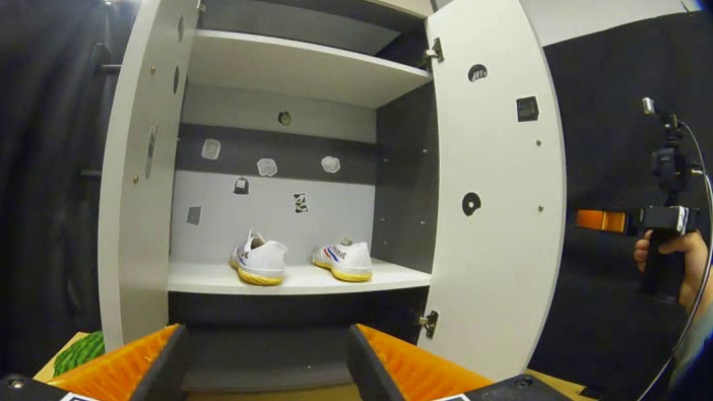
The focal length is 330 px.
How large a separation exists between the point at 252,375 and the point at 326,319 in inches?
11.59

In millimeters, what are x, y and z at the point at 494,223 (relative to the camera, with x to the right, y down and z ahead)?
(206, 40, 450)

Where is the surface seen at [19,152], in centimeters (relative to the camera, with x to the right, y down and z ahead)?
(-78.9, -12.5, 45.0)

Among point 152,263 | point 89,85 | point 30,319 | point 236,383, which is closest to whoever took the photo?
point 152,263

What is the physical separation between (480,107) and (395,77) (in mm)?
214

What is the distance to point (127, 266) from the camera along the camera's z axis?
0.17 meters

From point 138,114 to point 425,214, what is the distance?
1.738 feet

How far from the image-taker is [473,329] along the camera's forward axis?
44.4 centimetres

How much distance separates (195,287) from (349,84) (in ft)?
1.77

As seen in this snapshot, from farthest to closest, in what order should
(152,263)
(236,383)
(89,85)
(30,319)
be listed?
(89,85), (30,319), (236,383), (152,263)

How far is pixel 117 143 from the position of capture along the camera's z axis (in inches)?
5.89

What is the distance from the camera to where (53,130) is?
1.948 feet

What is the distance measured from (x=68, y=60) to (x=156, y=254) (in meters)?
0.89

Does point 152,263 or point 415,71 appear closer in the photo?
point 152,263

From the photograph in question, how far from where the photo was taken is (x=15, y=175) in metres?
0.44

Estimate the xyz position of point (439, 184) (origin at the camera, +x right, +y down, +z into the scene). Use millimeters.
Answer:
(152, -31, 578)

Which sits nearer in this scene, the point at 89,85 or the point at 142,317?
the point at 142,317

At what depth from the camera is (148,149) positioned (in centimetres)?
21.6

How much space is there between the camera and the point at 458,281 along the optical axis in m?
0.50

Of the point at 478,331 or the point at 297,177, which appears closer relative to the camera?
the point at 478,331

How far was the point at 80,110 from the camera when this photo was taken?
0.71 m

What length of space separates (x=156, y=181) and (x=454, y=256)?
1.486ft

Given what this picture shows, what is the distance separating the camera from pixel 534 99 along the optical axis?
1.249ft
